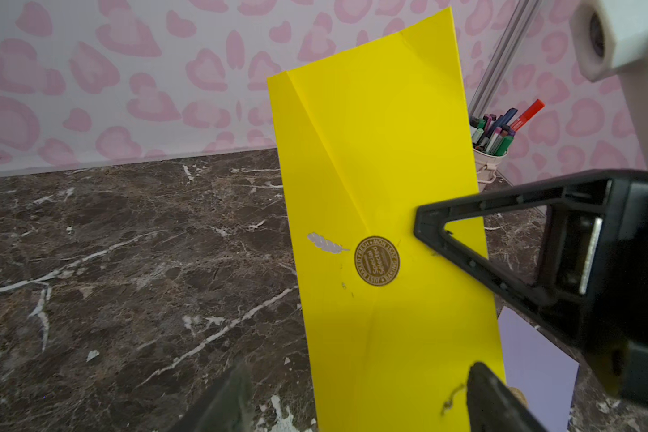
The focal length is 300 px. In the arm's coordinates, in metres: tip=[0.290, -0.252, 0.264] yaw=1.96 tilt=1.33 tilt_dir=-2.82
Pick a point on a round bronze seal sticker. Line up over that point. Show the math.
Round bronze seal sticker: pixel (376, 256)
Spot straight below the gripper: below the picture
Error right in the picture ≈ 0.014 m
Error up in the picture ≈ 0.060 m
Picture right, in the arm's axes = (cos(yaw), sin(yaw)) = (cos(1.96), sin(1.96)) = (-0.379, 0.925)
Picture up, in the arm's axes = (-sin(yaw), cos(yaw)) = (-0.925, -0.379)
Move = error right × picture right + error up × picture up = 0.014 × (-0.379, 0.925) + 0.060 × (-0.925, -0.379) = (-0.061, -0.010) m
Goal = tip + move = (0.290, -0.252) + (-0.061, -0.010) = (0.229, -0.262) m
Distance to move = √((-0.061)² + (-0.010)²) = 0.062 m
Lined up before moving (within 0.02 m)? 0.062 ≥ 0.02, so no
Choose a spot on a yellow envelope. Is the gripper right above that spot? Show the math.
Yellow envelope: pixel (370, 111)
Spot straight below the gripper: below the picture
Error right in the picture ≈ -0.002 m
Error up in the picture ≈ 0.101 m
Picture right, in the arm's axes = (cos(yaw), sin(yaw)) = (cos(1.96), sin(1.96)) = (-0.379, 0.925)
Picture up, in the arm's axes = (-sin(yaw), cos(yaw)) = (-0.925, -0.379)
Move = error right × picture right + error up × picture up = -0.002 × (-0.379, 0.925) + 0.101 × (-0.925, -0.379) = (-0.093, -0.040) m
Goal = tip + move = (0.290, -0.252) + (-0.093, -0.040) = (0.197, -0.292) m
Distance to move = √((-0.093)² + (-0.040)²) = 0.101 m
Lined up (within 0.02 m)? 0.101 ≥ 0.02, so no
